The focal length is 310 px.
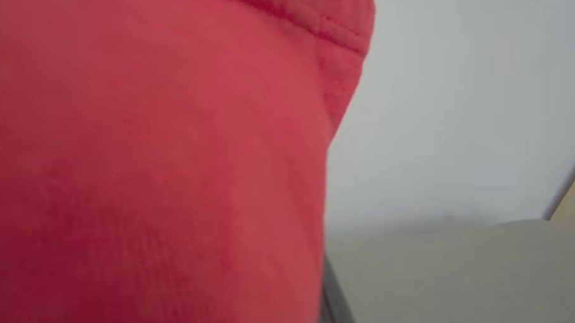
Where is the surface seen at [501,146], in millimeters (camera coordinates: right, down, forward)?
(424, -31, 623)

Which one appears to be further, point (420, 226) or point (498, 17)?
point (420, 226)

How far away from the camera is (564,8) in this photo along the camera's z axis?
0.517 metres

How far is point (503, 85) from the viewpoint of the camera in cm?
55.4

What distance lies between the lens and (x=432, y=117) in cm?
54.2

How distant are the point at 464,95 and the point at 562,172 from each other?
16.23 inches

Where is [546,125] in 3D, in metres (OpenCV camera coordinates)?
(0.528, -0.074, 0.637)

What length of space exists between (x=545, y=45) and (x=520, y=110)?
0.391 feet

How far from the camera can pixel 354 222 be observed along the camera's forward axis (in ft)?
1.928

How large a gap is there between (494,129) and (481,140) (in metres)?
0.031

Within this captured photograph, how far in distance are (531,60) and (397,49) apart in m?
0.279

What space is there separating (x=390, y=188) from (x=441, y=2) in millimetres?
314

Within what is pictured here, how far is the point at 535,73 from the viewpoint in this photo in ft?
1.845

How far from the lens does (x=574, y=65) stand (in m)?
0.585

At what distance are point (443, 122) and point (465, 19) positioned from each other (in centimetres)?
16.7

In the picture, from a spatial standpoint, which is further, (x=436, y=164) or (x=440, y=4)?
(x=436, y=164)

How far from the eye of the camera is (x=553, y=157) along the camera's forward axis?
0.695 metres

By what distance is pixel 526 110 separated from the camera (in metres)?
0.598

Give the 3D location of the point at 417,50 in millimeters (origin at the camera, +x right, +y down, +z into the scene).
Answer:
(196, -168, 474)

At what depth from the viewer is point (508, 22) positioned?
0.497 metres
